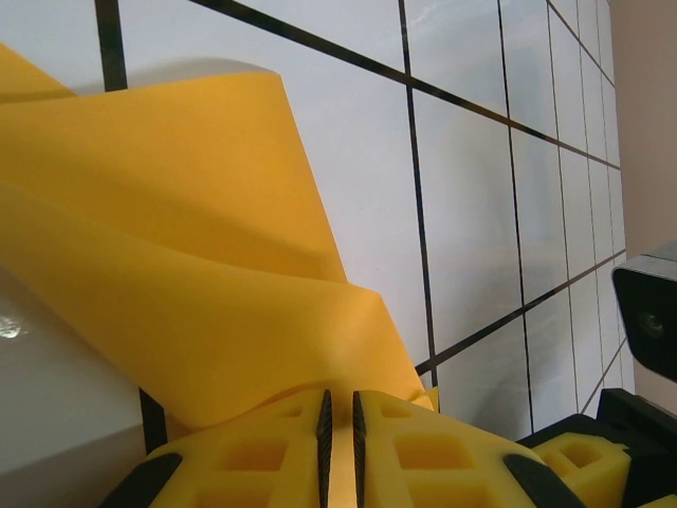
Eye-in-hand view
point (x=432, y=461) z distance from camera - 72 millimetres
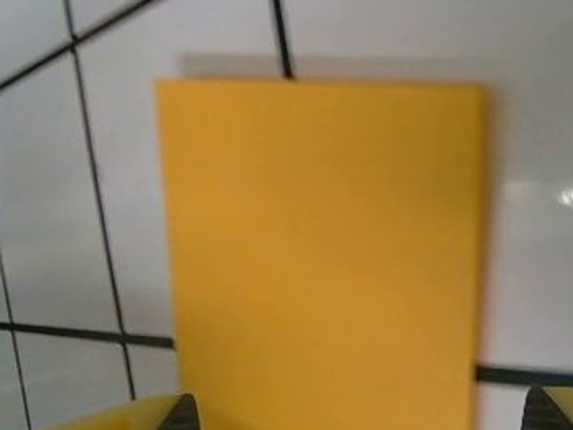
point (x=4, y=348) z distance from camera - 311 millimetres
